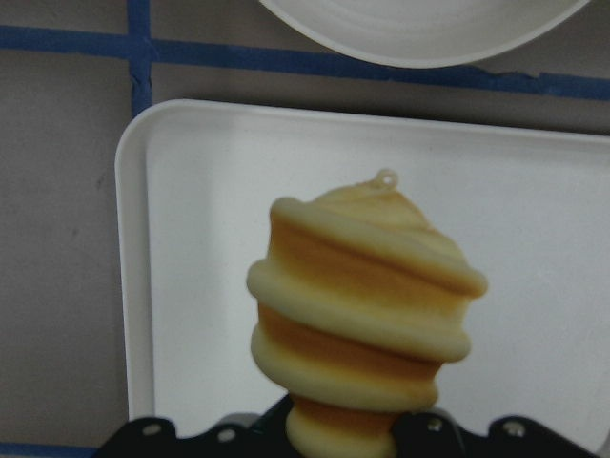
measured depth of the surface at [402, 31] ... 7.6 inches
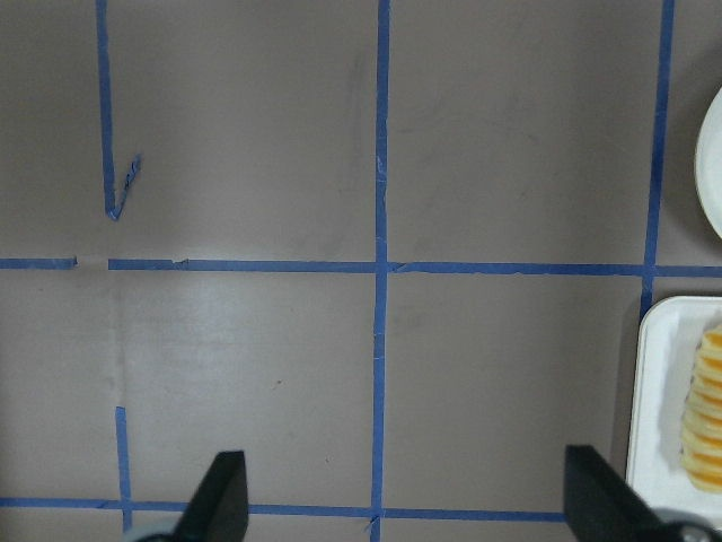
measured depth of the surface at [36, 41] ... 17.9 inches
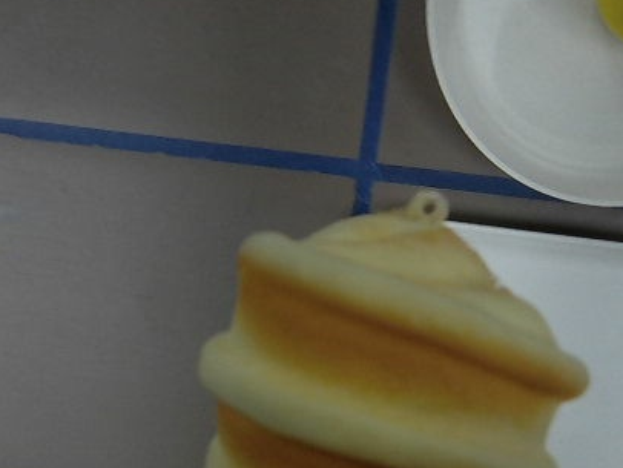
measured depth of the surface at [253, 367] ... 4.2 inches
